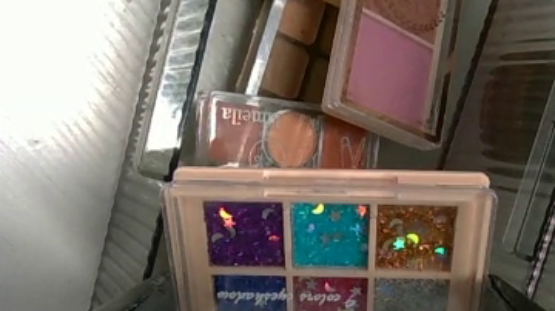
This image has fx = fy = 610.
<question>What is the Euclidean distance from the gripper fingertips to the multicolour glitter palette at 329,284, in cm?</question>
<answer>1.1cm</answer>
